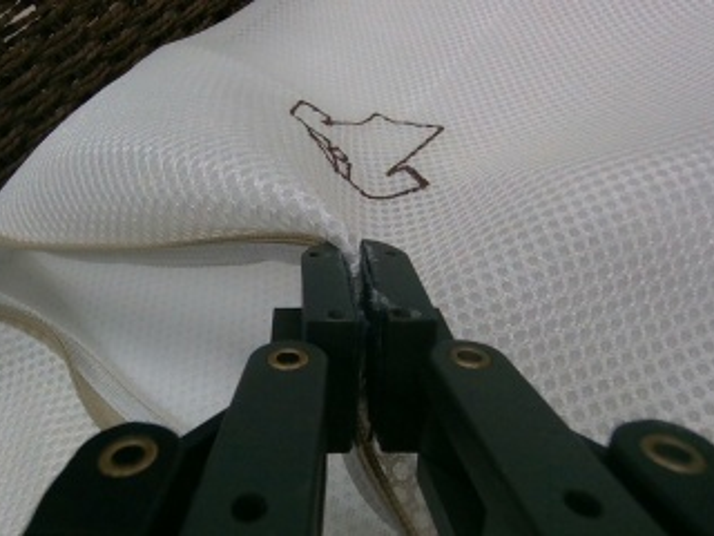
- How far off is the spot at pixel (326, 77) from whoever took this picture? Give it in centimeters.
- Somewhere near 24.1 centimeters.
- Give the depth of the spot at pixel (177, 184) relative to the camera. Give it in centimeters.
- The depth is 14.5 centimeters.
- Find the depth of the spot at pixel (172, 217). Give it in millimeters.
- 148 millimeters from the camera.
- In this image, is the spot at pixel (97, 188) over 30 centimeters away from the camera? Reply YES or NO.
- NO.
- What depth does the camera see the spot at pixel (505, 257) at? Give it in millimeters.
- The depth is 132 millimeters.
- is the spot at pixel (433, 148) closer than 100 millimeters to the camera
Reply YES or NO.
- NO.
